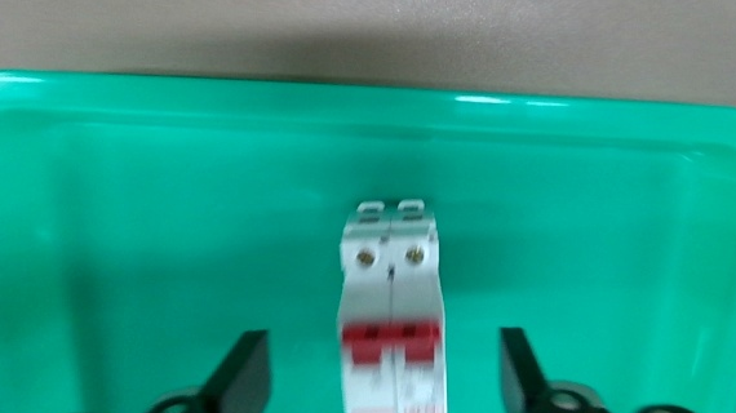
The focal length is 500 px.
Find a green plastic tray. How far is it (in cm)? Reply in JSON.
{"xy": [647, 229], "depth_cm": 22.8}
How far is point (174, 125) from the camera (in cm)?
20.8
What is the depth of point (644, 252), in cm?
23.1
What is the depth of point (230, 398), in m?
0.121
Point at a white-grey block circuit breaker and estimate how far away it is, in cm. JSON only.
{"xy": [394, 314], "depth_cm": 16.4}
